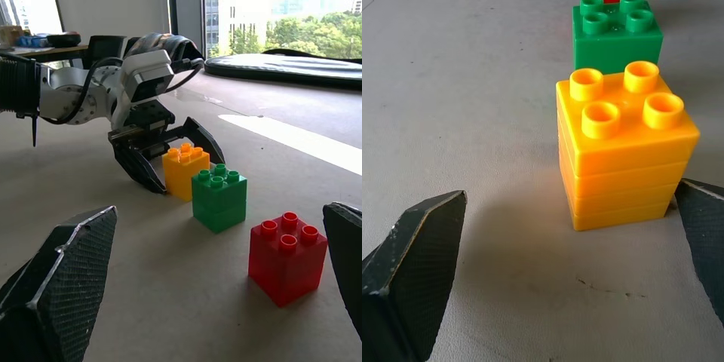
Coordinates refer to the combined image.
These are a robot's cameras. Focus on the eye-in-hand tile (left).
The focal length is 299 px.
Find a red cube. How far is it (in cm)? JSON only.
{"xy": [287, 256], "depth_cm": 15.7}
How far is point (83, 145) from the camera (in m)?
0.393
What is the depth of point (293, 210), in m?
0.247
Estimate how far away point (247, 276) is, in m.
0.190
